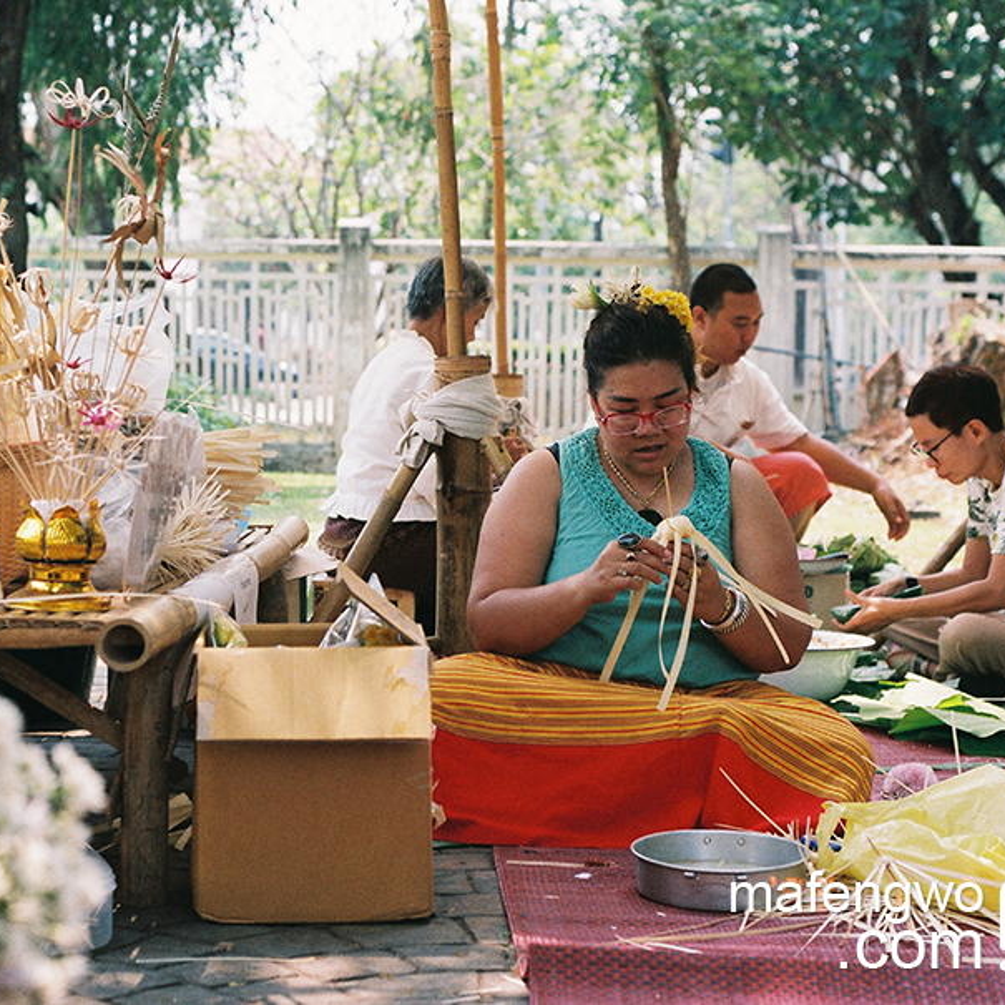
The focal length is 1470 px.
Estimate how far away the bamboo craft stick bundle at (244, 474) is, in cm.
380.7
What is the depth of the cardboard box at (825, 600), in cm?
494.5
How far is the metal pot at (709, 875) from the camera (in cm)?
273.9
